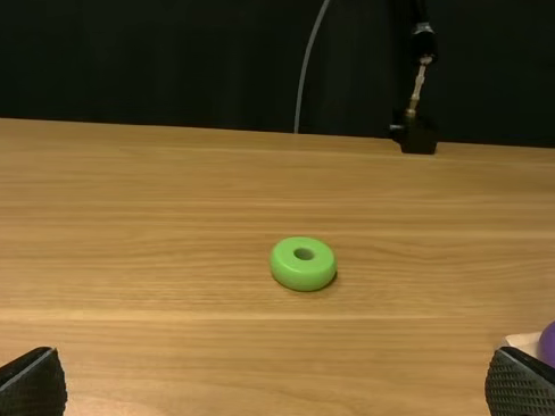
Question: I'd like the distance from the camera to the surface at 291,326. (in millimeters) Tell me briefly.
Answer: Approximately 309 millimetres.

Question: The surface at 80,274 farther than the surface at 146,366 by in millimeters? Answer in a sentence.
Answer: The surface at 80,274 is farther by 66 millimetres.

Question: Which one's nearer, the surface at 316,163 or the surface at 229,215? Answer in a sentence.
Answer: The surface at 229,215 is closer.

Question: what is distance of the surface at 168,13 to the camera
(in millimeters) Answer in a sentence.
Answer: I'd say 598 millimetres.

